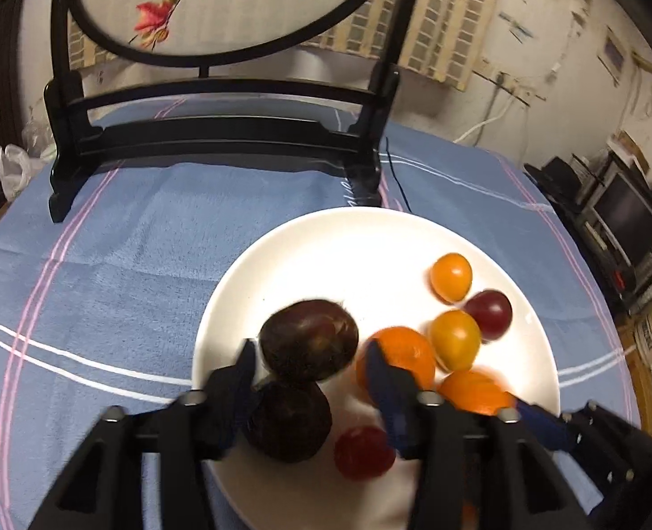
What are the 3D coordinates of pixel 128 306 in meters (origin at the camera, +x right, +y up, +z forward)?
(-0.137, -0.028, 0.153)

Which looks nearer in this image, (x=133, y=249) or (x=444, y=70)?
(x=133, y=249)

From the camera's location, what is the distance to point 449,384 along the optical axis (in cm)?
12.0

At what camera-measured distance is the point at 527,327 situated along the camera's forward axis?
185 mm

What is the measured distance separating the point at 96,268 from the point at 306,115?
361 mm

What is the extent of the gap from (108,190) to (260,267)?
0.215m

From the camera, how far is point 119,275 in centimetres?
16.5

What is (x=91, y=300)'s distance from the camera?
14.6 centimetres

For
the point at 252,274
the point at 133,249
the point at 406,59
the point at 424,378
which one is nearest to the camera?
the point at 424,378

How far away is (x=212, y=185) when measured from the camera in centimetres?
25.0

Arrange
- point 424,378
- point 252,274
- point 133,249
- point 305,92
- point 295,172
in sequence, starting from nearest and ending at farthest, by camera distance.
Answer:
point 424,378, point 252,274, point 133,249, point 305,92, point 295,172

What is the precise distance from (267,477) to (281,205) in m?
0.221

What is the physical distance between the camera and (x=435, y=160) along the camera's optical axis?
406mm

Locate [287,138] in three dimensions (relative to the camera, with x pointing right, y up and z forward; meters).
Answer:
(-0.037, 0.128, 0.257)

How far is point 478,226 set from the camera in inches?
12.26

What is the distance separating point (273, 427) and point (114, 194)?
268mm

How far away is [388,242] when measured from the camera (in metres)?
0.221

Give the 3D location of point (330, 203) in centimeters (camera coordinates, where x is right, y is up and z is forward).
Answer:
(0.4, 6.2, 27.3)

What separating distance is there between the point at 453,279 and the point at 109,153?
0.365 m

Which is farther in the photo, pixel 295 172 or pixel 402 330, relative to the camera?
pixel 295 172

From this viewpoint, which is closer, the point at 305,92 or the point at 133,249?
the point at 133,249

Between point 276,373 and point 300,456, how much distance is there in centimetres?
4.7

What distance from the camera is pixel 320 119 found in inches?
15.15
